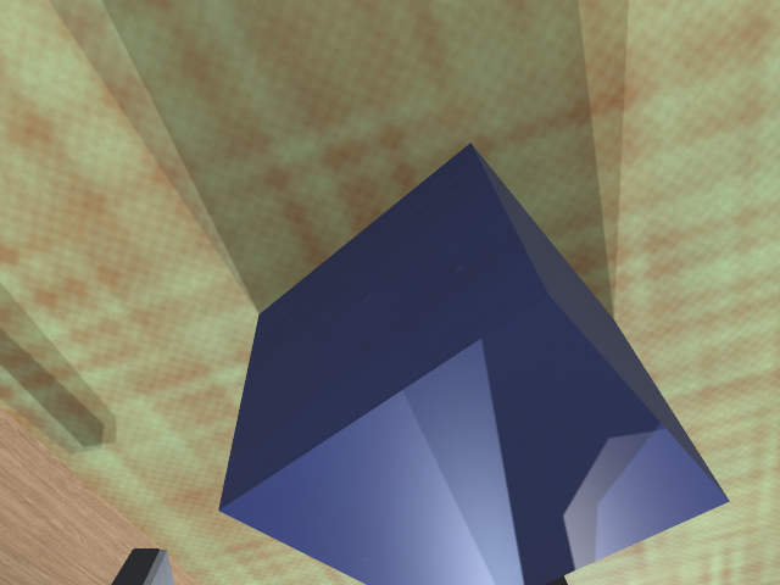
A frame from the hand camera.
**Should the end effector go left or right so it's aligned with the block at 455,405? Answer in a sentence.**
From the hand's current position, the block at 455,405 is to the right.

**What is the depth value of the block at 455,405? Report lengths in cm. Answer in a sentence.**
From the look of it, the block at 455,405 is 5.1 cm from the camera.

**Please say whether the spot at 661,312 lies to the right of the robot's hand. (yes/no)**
Yes.

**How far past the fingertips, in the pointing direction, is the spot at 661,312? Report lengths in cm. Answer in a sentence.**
The along-axis distance from the fingertips to the spot at 661,312 works out to 0.7 cm.

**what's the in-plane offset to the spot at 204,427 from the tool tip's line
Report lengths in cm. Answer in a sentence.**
To aim the arm at the spot at 204,427, jog it 2.5 cm to the left and 2.7 cm up.

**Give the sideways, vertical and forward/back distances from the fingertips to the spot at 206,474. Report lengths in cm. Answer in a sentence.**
Reaching the spot at 206,474 means the fingers travel 2.7 cm to the left, 1.4 cm up and 1.0 cm forward.

